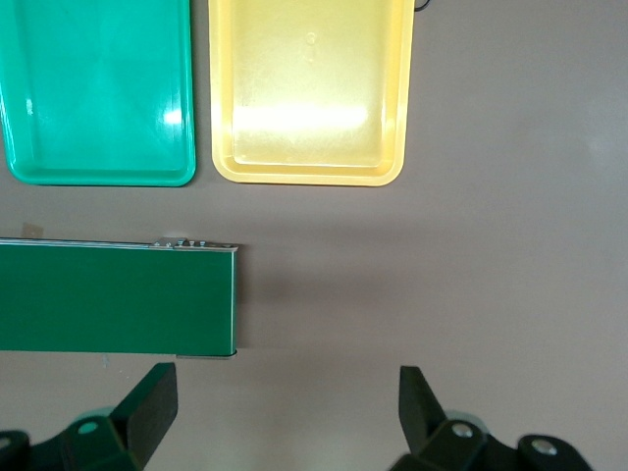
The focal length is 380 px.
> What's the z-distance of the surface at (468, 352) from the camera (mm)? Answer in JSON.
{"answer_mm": 611}
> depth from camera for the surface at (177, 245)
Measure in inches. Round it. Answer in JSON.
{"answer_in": 20}
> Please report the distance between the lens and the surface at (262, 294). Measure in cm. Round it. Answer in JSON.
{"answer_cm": 58}
